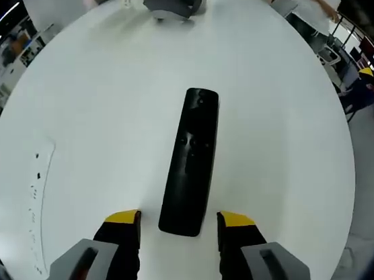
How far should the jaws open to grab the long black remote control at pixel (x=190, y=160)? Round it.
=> It's about 4 centimetres across.
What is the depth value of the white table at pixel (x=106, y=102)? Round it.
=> Depth: 17 centimetres.
